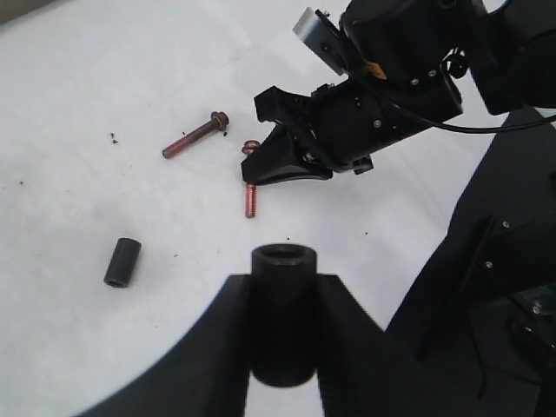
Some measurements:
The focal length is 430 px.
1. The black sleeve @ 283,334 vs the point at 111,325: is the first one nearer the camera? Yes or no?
Yes.
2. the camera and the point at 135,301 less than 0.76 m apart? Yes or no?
Yes.
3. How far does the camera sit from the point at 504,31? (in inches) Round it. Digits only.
9
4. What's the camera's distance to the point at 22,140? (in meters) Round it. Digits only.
0.34
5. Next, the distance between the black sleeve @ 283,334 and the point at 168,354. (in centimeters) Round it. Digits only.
3
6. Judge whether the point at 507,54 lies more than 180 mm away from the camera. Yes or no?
Yes.
